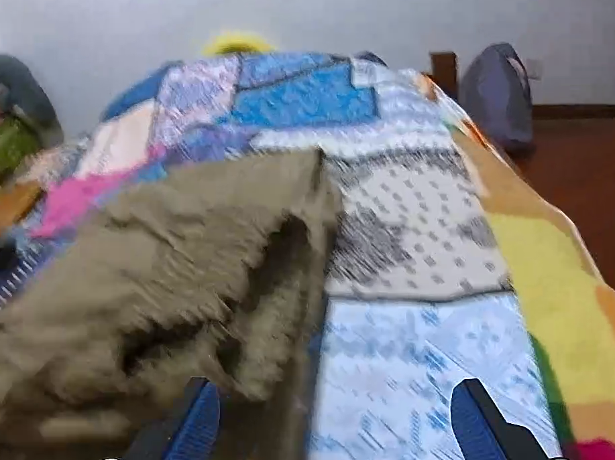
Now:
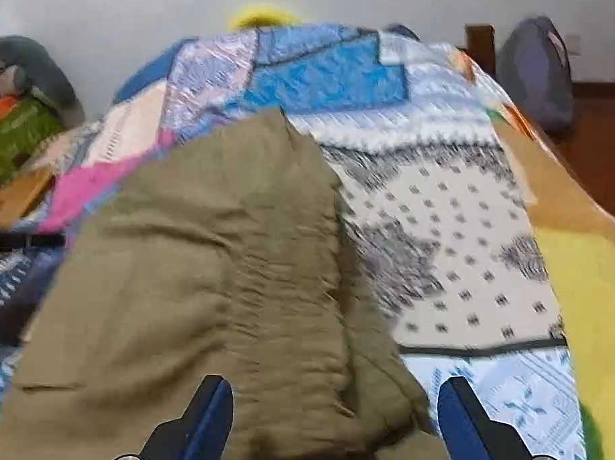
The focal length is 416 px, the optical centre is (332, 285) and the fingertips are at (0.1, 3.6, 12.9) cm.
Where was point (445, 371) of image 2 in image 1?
[417, 316]
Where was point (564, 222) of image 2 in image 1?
[512, 209]
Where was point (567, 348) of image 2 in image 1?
[514, 294]
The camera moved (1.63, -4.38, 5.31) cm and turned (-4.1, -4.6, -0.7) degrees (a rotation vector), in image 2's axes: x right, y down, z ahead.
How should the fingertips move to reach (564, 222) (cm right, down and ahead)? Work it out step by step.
Match in image 1: (512, 209)
Lens distortion: significant, but it mostly cancels in the depth
Without the rotation = (512, 209) rotated by (4.1, 4.6, 0.7) degrees = (558, 177)
Disparity in y = 177 - 222 = -45 px
Pixels from centre = 177 - 285 = -108 px
Depth = (focal length * move down - pixels from centre * move ahead) / disparity = (416 * (-4.38) - (-108) * 5.31) / (-45) = (-1822.08 - (-573.48)) / (-45) = -1248.6 / (-45) = 27.7 cm
Right of the camera ≈ 17.6 cm
Down from the camera ≈ -4.8 cm
From the fingertips = (right, down, depth) - fingertips = (17.6, -4.8, 27.7) - (0.1, 3.6, 12.9) = (17.5, -8.4, 14.8) cm
Would the fingertips close on that exact spot? no
